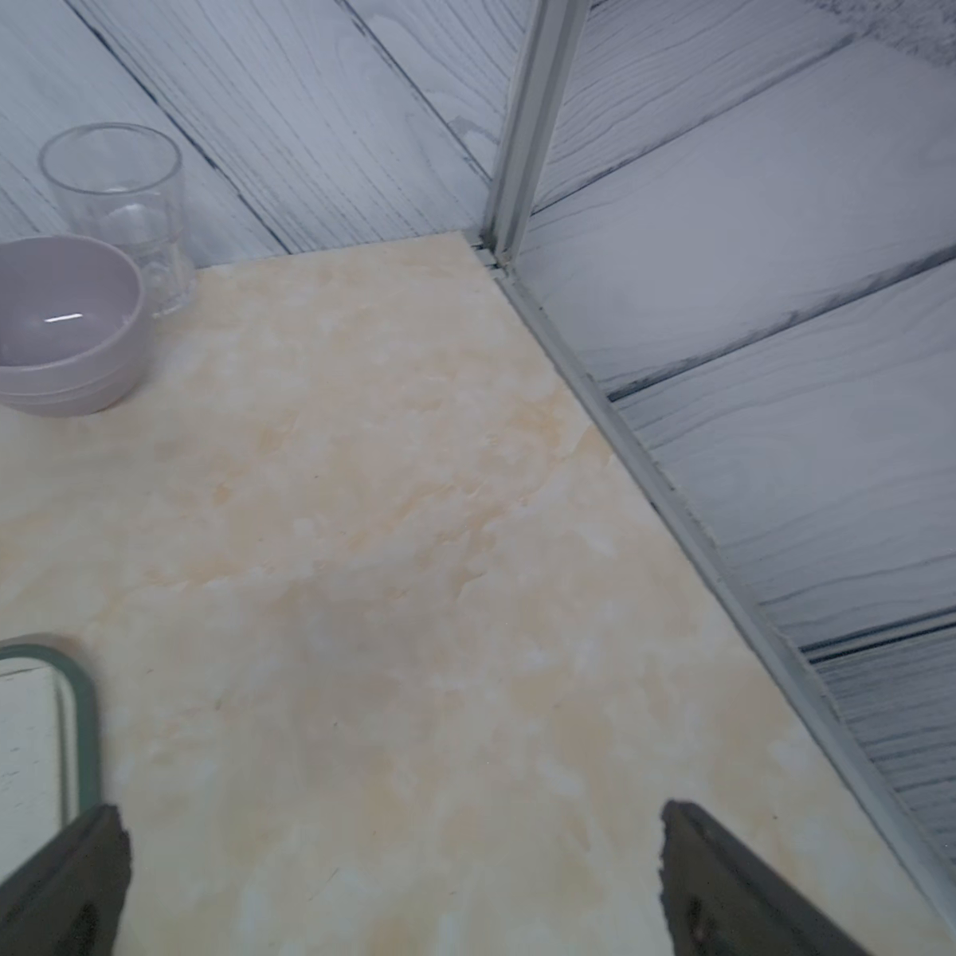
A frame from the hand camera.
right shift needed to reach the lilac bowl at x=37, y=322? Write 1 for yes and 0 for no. 0
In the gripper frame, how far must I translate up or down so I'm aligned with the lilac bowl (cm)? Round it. 2 up
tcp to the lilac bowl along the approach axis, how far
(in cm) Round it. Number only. 33
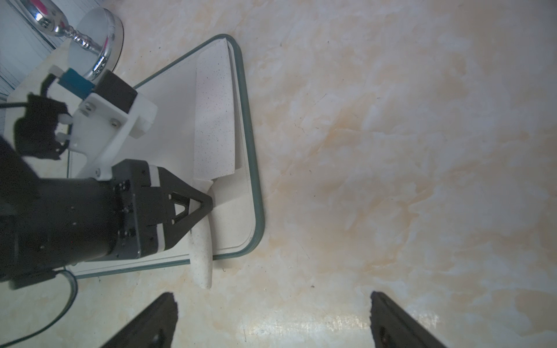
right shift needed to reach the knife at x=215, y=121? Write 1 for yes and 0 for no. 0
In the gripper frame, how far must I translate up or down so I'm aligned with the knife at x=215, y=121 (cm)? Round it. 4 up
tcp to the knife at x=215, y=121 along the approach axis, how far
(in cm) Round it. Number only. 20
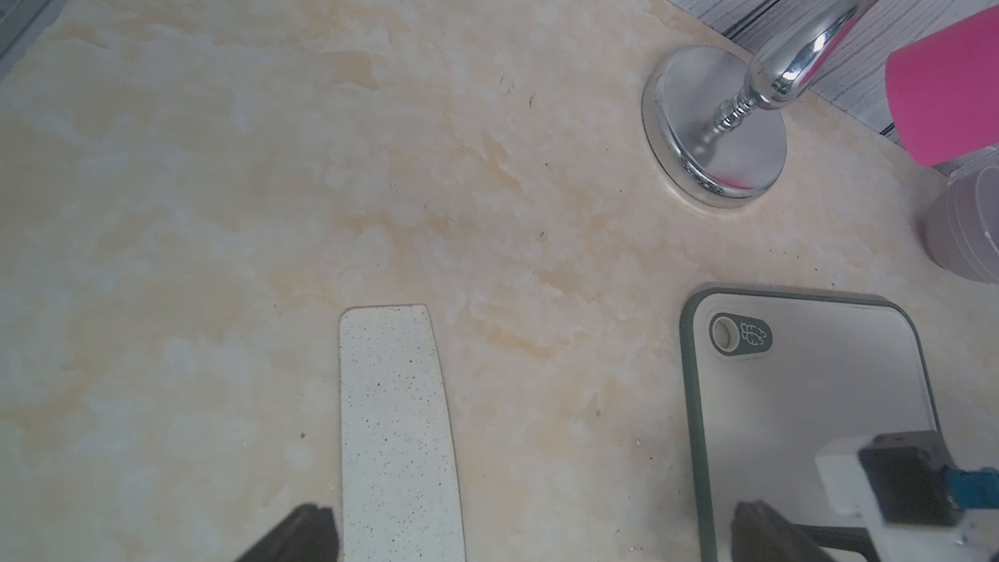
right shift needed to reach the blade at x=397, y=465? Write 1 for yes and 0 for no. 0
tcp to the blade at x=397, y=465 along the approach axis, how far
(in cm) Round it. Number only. 11
